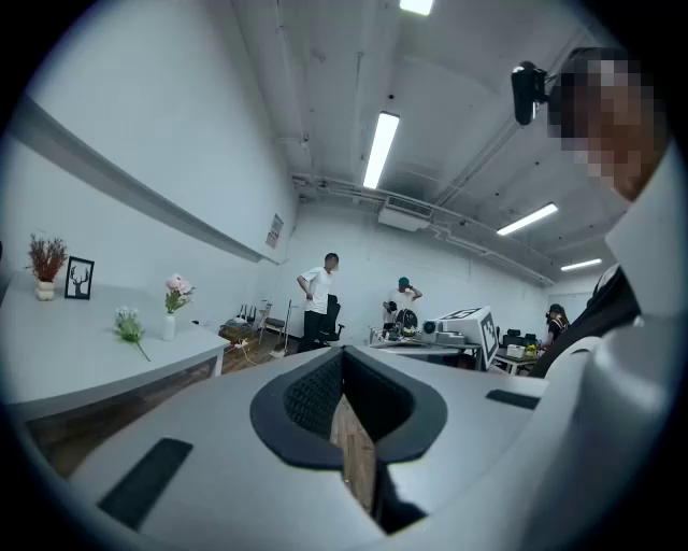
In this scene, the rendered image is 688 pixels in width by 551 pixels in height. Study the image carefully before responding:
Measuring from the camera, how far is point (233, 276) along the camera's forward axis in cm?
203.1

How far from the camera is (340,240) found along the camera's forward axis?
3.336 m

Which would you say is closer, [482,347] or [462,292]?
[482,347]

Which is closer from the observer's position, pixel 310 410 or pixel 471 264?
pixel 310 410

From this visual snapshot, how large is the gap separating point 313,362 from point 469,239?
13.857 feet

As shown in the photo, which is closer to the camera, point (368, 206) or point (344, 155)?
point (344, 155)

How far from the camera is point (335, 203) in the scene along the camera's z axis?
135.50 inches

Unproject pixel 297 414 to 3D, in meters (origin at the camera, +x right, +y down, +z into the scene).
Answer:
(-0.021, 0.069, 0.061)

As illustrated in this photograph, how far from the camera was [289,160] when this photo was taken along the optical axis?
2.308 m

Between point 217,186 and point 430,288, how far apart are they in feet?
12.688

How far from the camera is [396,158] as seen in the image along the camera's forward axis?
6.892ft

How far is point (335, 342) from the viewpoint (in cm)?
296.1

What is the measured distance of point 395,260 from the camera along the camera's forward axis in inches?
129.72

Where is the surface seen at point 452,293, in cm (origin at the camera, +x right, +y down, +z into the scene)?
(248.7, 49.3, 322.1)

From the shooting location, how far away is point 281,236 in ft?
9.609

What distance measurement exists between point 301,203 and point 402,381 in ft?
12.693

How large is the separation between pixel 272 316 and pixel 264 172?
99.09 inches
